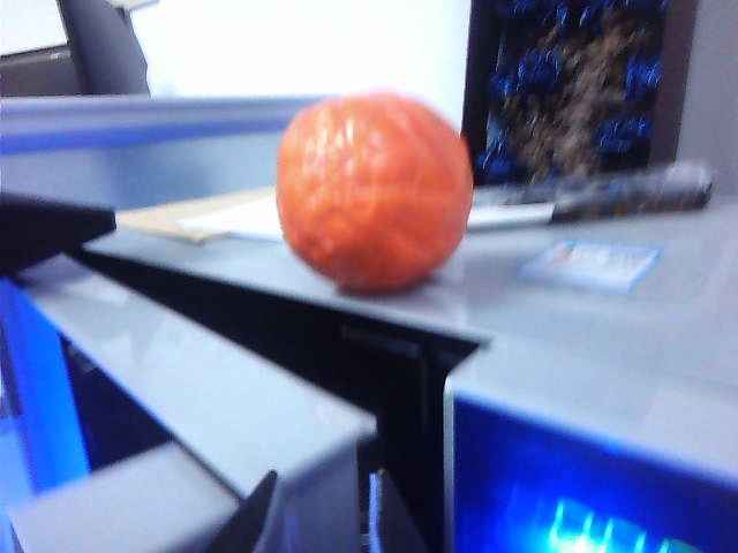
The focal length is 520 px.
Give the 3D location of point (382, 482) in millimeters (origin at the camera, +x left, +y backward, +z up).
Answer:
(-1, -91, -36)

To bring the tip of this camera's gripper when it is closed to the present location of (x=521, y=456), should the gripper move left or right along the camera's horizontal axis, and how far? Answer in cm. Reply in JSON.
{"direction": "right", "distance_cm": 4.3}

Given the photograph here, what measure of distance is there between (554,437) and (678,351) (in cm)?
5.4

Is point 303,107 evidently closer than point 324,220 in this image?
No

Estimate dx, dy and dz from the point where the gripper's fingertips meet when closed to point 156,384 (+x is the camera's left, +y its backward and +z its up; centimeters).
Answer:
(4.4, -3.1, 1.1)

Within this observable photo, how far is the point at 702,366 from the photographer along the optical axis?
0.452 feet

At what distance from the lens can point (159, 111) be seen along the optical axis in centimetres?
57.7

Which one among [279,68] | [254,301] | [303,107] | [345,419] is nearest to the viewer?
[345,419]

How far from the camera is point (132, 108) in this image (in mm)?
552

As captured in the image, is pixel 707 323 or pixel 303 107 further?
pixel 303 107

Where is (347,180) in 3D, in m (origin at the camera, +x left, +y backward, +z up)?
(0.008, -0.155, 0.028)

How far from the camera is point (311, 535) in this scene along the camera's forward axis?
97mm

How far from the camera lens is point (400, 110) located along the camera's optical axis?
0.159 m

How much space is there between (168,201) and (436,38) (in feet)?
1.511

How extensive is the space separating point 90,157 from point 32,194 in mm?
66

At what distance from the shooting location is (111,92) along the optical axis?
121.5 centimetres

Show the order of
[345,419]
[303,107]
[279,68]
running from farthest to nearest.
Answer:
[279,68], [303,107], [345,419]

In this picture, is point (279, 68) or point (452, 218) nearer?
point (452, 218)

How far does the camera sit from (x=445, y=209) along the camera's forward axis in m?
0.159

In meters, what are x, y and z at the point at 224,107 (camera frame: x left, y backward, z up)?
(0.183, -0.638, 0.203)

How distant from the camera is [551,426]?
11.8 centimetres

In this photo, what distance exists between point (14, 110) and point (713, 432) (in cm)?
55.8

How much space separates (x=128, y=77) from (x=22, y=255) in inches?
46.53

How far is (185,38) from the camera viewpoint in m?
1.187

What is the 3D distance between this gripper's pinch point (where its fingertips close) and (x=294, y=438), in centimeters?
1.0

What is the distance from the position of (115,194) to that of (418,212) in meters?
0.500
